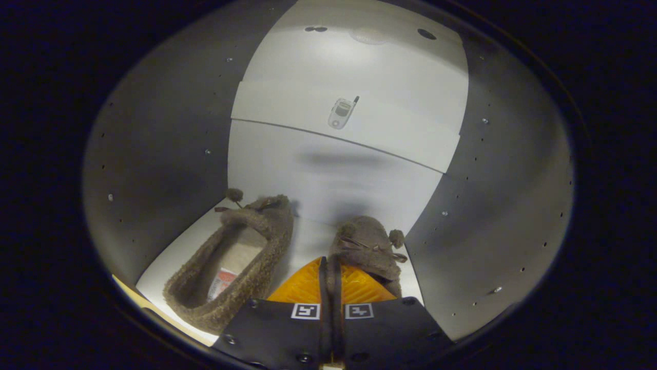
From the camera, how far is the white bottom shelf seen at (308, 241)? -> It's 8.9 in away.
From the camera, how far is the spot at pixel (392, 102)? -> It's 7.1 in away.
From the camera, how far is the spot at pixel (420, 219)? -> It's 9.8 in away.
